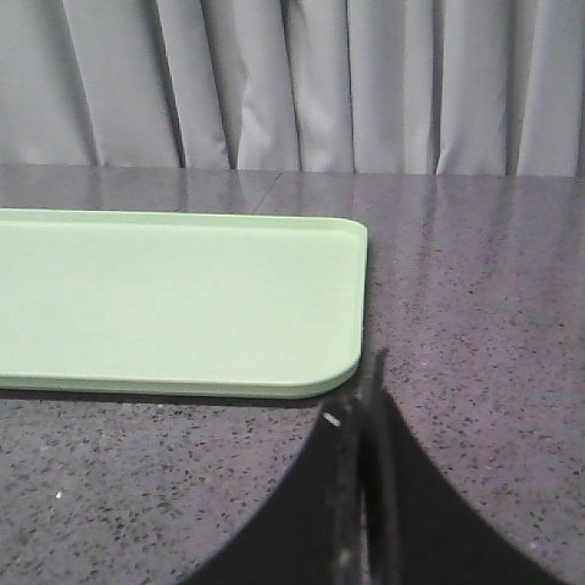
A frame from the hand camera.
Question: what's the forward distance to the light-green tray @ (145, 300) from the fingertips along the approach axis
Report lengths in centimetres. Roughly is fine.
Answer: 26 centimetres

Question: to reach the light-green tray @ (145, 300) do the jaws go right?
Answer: nope

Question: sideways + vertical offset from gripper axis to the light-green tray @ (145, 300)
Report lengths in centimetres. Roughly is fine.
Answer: 13 centimetres to the left, 8 centimetres down

